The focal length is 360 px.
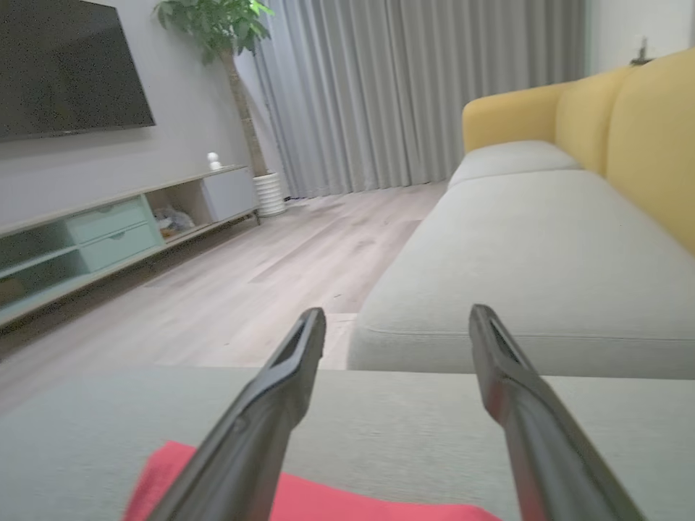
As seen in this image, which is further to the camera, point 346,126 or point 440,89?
point 346,126

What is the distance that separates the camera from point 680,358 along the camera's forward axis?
1.147 ft

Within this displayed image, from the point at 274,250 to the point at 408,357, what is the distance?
1.932 m

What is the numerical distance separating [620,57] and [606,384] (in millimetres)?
2398

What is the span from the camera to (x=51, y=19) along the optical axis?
211.4cm

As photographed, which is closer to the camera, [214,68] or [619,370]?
[619,370]

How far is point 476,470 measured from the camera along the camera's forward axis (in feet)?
0.733

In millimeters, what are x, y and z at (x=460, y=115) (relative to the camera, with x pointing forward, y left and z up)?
(3223, -1021, 1315)

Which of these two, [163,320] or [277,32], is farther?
[277,32]

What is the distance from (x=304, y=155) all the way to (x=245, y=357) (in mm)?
3097

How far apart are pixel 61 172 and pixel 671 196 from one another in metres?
2.732

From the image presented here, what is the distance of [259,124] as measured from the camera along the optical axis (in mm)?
3735

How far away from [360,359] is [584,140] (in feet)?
4.778

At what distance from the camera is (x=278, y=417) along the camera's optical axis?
76 mm

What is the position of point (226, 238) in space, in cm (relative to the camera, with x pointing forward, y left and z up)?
(290.0, 92.4, 16.3)

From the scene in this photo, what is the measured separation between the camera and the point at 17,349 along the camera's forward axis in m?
1.685

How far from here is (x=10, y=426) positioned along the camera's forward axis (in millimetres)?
435

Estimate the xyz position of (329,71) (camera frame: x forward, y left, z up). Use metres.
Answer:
(3.538, 0.162, 1.776)

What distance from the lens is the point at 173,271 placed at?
2.308 m

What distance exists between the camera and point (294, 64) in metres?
3.633

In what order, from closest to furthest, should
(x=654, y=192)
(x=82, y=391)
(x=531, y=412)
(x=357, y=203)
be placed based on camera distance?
(x=531, y=412), (x=82, y=391), (x=654, y=192), (x=357, y=203)

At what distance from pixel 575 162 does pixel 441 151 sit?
6.747 feet

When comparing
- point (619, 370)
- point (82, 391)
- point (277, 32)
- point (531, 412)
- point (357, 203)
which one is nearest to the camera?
point (531, 412)
